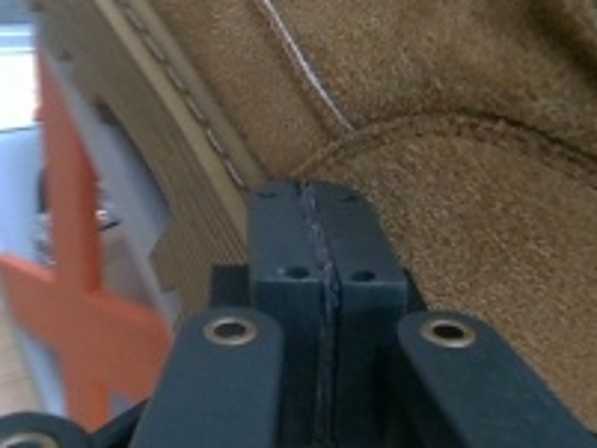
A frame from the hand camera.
Assess if the spot at (265, 158) is at a larger distance from the camera than the spot at (147, 372).
=> no
Assess if the spot at (298, 247) is at a larger distance from the camera than the spot at (37, 345).
=> no
Assess if the spot at (372, 286) is at a larger distance from the camera than the spot at (274, 197).
=> no
Any idea how far the spot at (372, 286) is from the spot at (274, 197)? Report lengths in centimeters. A rough figure will do.
=> roughly 3 cm
What is the Euclidean distance between the spot at (298, 247) and the spot at (265, 158)? Report lengths in centimeters. A rough figure will do.
=> roughly 4 cm
